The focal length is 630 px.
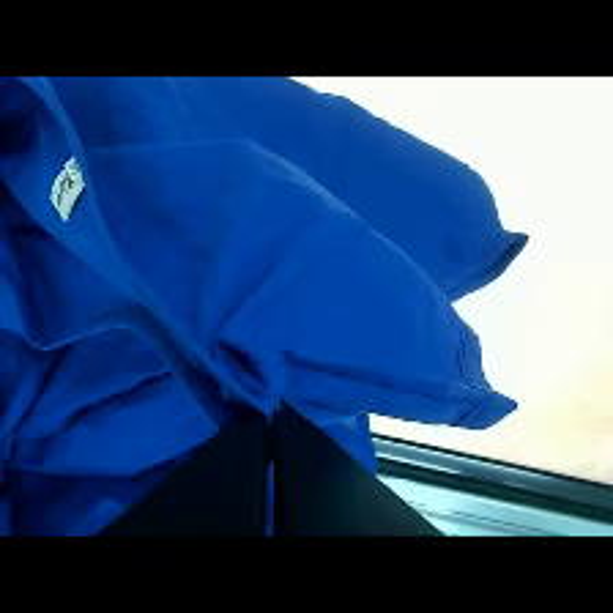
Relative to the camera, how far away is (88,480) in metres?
0.458

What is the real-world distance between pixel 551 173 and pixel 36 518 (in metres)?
0.417

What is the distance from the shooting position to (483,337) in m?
0.419

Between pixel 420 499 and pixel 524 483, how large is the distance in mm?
71

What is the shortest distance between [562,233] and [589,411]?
0.120m

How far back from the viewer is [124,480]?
1.495 feet

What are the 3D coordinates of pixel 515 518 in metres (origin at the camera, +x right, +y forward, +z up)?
(0.174, 0.440, -0.126)

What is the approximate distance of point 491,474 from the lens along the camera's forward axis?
0.437 metres

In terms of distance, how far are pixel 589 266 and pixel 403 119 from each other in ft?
0.496

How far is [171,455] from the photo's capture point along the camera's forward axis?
0.446m

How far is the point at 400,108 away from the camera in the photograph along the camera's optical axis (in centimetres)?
40.0

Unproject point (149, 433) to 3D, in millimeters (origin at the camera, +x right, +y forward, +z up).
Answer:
(-82, 442, -67)

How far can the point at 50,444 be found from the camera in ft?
1.480

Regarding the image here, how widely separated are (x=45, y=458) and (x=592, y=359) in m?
0.380

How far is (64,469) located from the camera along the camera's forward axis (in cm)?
45.0

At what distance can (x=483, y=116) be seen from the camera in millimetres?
395

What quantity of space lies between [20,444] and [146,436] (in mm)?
94

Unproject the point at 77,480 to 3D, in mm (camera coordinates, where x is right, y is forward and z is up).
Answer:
(-137, 460, -104)
